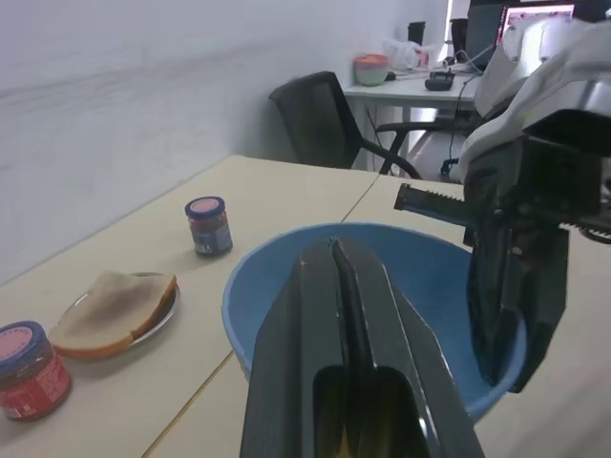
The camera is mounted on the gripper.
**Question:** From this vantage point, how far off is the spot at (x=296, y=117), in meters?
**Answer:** Depth: 1.008 m.

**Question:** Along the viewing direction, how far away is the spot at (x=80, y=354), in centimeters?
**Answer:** That's 37.6 cm.

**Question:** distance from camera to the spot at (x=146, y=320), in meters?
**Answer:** That's 0.409 m.

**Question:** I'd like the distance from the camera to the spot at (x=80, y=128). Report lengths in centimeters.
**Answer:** About 58.4 cm.

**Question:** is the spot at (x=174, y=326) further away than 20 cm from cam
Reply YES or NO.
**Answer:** YES.

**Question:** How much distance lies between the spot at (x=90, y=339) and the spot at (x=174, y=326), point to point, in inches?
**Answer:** roughly 3.3 in

